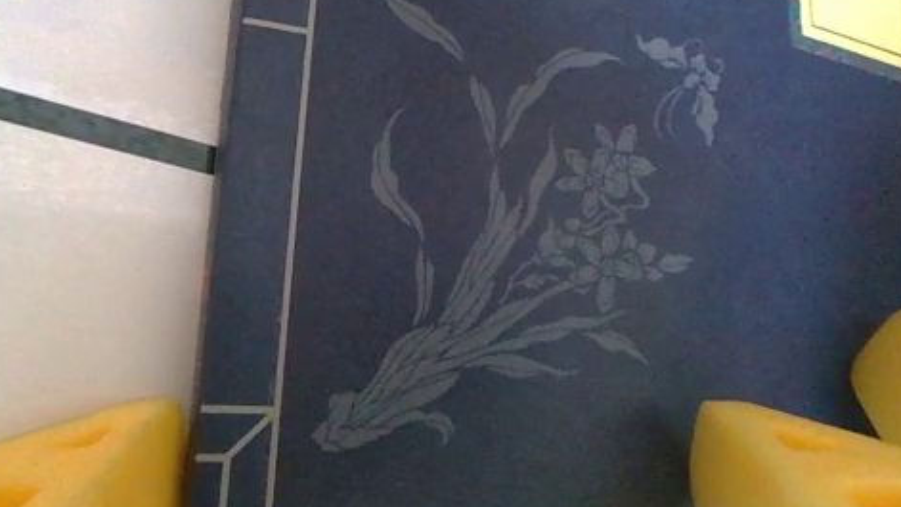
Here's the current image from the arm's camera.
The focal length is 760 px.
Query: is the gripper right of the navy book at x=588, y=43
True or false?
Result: false
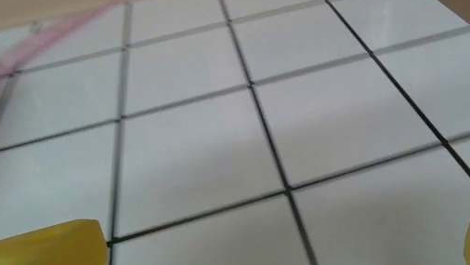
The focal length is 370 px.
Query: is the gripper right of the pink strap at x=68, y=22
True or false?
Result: true
